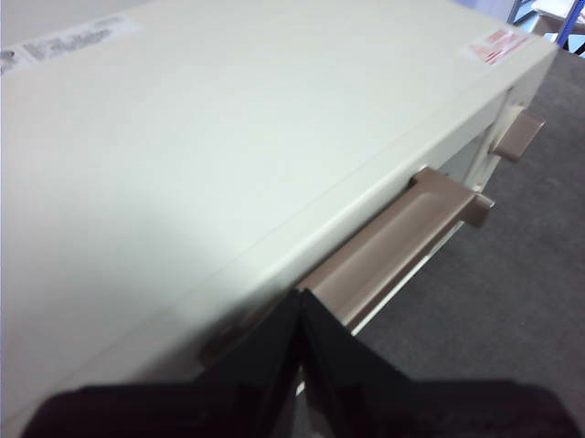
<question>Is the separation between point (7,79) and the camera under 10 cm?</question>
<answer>no</answer>
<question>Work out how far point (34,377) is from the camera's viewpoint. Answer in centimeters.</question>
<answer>11.5 cm</answer>
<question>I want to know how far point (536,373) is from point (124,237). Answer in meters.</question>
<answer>0.330 m</answer>
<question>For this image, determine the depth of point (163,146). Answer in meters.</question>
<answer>0.177 m</answer>
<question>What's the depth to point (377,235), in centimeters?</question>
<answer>16.8 cm</answer>
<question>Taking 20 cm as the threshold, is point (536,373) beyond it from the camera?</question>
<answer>yes</answer>
